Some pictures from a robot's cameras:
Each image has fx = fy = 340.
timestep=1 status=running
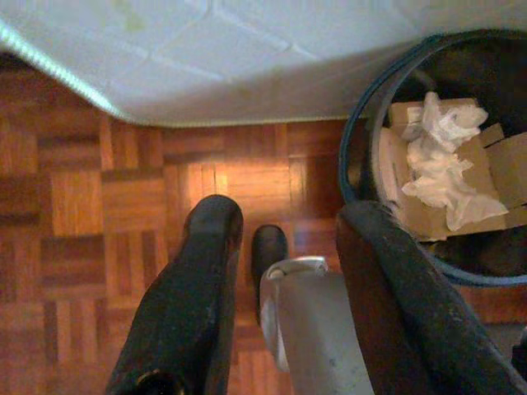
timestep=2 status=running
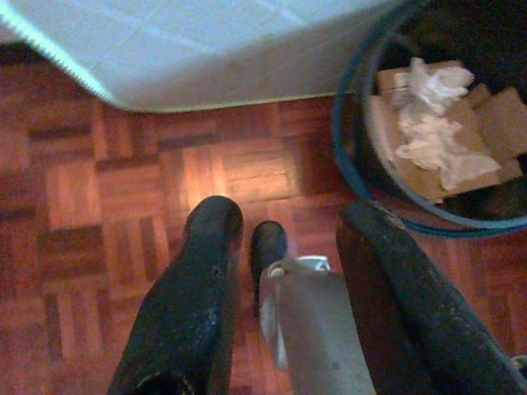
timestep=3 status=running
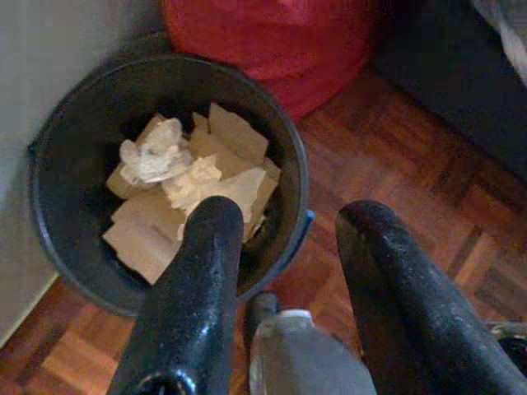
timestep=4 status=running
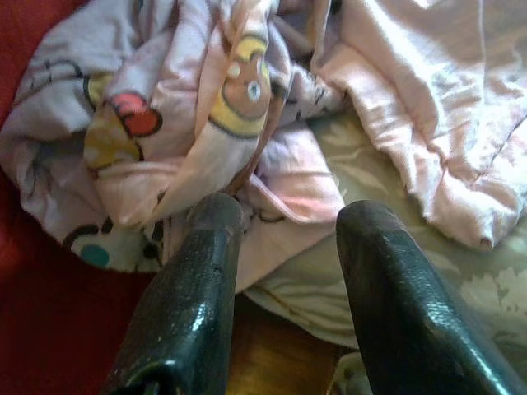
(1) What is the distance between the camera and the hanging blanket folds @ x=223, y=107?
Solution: 20.7 centimetres
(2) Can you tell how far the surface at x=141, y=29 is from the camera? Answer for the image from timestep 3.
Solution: 39.2 centimetres
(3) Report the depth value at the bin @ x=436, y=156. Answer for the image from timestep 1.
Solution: 46.1 centimetres
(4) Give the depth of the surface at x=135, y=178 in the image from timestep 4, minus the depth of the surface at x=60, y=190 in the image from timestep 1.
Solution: -39.1 centimetres
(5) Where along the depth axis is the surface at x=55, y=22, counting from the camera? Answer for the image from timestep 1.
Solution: 28.2 centimetres
